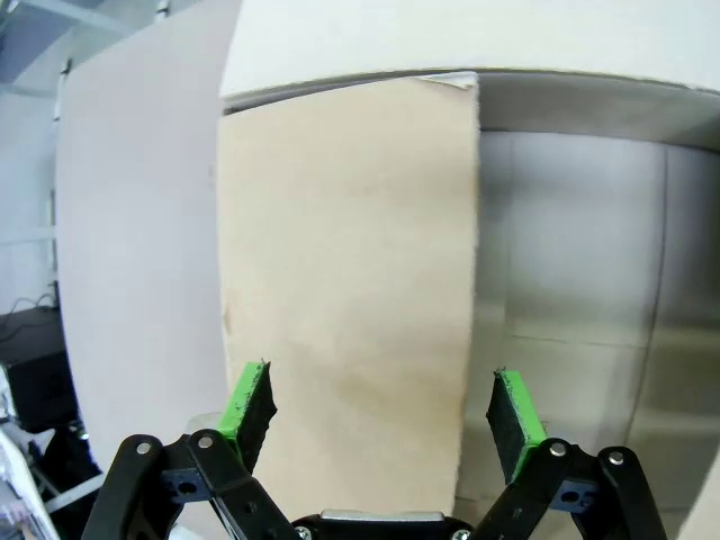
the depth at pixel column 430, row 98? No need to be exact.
around 13cm

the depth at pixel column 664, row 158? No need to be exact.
around 18cm

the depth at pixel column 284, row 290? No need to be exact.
around 17cm

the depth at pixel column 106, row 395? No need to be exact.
around 44cm

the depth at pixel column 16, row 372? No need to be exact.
around 102cm

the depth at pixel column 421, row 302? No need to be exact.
around 15cm

